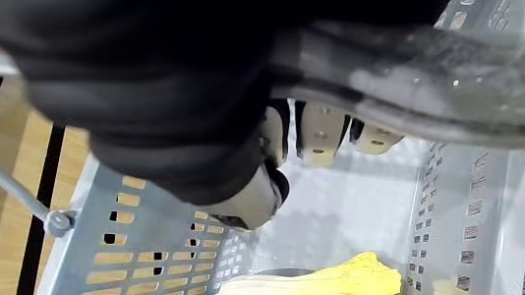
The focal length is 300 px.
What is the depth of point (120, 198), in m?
0.210
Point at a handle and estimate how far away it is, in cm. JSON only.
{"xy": [437, 92], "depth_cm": 5.0}
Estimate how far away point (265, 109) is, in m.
0.068
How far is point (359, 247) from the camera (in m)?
0.334
